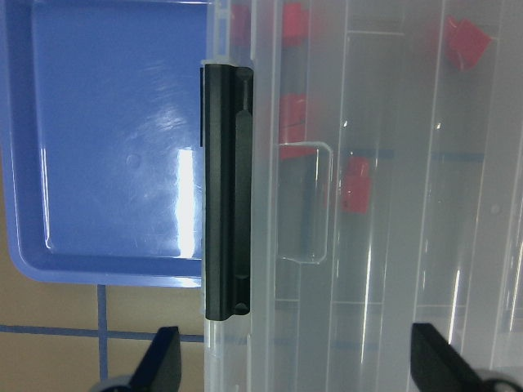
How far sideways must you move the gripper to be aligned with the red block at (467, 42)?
Should be 0.192 m to the right.
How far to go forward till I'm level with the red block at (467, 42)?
Approx. 0.246 m.
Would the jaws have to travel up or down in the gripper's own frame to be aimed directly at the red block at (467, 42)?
Move up.
